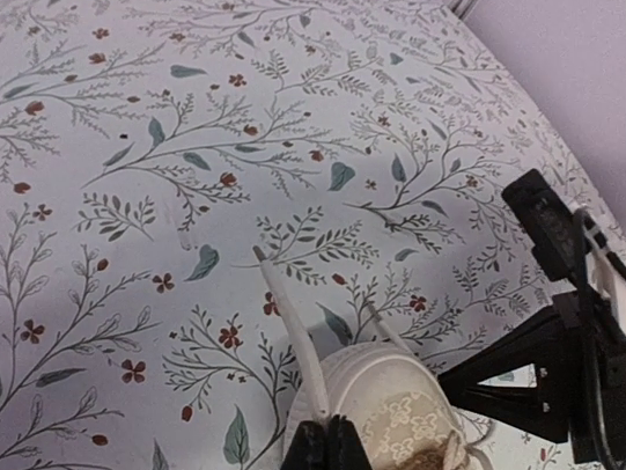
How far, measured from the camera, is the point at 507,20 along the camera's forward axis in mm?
589

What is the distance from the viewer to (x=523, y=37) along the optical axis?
1.885 feet

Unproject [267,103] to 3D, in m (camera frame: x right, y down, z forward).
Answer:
(-0.039, -0.111, 0.320)

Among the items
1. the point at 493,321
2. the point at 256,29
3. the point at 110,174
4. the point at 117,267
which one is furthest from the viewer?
the point at 256,29

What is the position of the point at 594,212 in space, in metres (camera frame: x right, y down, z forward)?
(0.393, -0.032, 0.456)

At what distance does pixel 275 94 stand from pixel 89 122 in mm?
159

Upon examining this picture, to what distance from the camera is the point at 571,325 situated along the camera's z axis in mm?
160

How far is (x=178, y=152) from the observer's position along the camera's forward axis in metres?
0.265

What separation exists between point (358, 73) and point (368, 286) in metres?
0.241

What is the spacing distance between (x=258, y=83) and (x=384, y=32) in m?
0.238

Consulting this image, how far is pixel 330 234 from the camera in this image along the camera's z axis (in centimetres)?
27.6

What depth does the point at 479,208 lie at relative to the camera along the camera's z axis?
0.353 meters

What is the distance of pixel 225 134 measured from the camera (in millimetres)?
287

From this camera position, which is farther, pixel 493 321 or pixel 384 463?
pixel 493 321

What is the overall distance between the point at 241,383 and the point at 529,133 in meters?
0.494

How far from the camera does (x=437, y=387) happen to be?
19.1 cm

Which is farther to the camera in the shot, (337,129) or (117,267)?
(337,129)

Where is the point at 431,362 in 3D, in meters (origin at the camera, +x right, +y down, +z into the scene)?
(0.081, 0.088, 0.253)

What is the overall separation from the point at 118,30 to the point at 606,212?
0.665m

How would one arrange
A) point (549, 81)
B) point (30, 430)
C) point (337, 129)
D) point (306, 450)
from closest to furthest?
point (306, 450)
point (30, 430)
point (337, 129)
point (549, 81)

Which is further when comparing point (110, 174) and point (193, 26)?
point (193, 26)

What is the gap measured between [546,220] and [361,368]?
0.113 meters

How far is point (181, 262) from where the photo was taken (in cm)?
22.7
